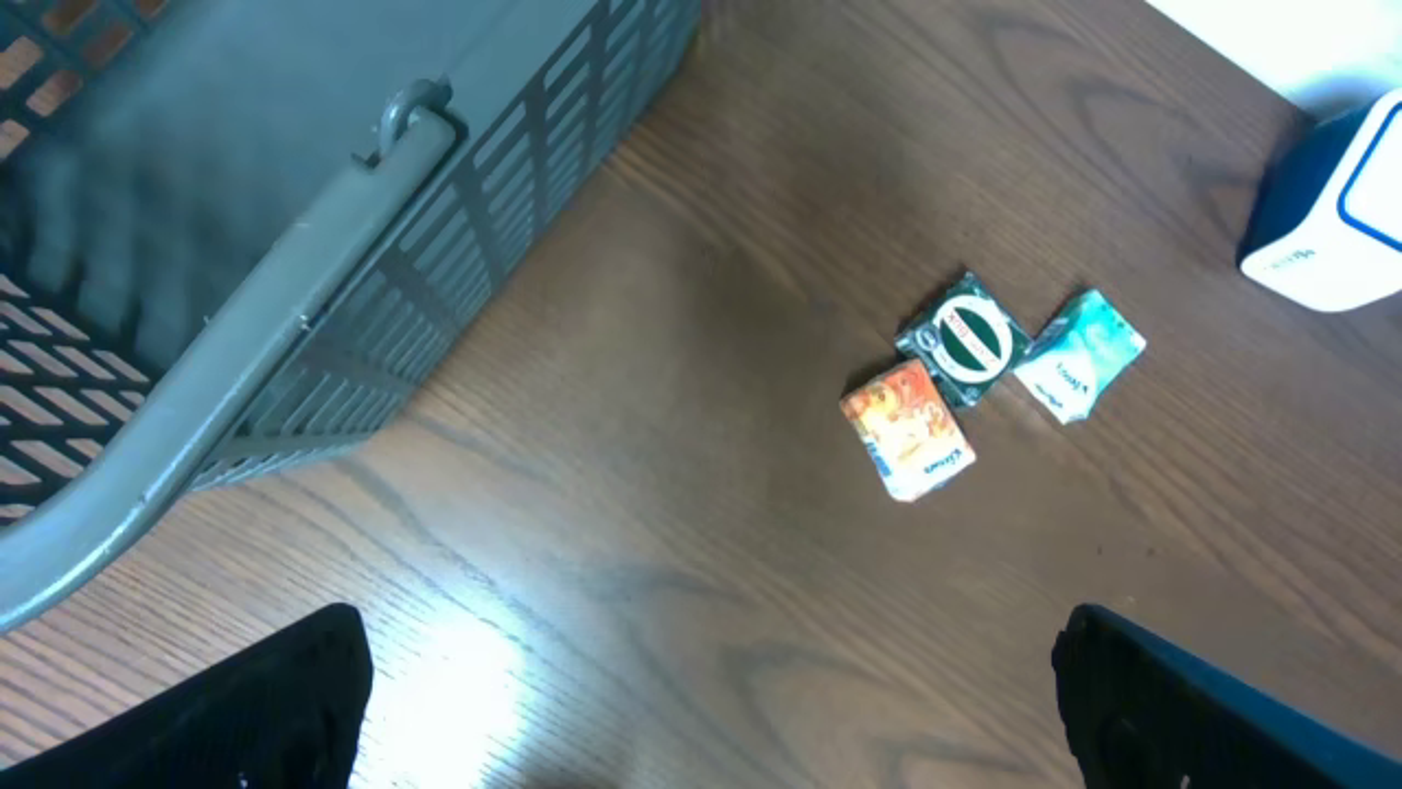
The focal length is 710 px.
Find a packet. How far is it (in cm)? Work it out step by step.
Location: (1087, 347)
Opposite edges: (1043, 402), (1116, 311)
Span in the image = sqrt((1116 - 1043)^2 + (402 - 311)^2) = 117 px
Actual span: about 7.6 cm
Distance from the camera = focal length * actual span / span in the image = 710 * 7.6 / 117 = 46.1 cm
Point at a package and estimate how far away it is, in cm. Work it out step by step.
Location: (899, 413)
Opposite edges: (877, 377), (939, 485)
Span in the image = sqrt((939 - 877)^2 + (485 - 377)^2) = 125 px
Actual span: about 7.6 cm
Distance from the camera = focal length * actual span / span in the image = 710 * 7.6 / 125 = 43.2 cm
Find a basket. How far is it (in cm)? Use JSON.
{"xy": [235, 314], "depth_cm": 17.1}
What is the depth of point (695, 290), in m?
0.451
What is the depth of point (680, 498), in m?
0.435
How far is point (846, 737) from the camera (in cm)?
43.3
